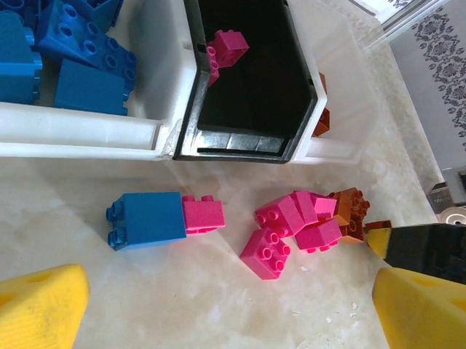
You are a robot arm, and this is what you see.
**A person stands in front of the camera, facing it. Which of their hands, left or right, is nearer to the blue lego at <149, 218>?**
Right

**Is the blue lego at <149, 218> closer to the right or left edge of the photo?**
Left

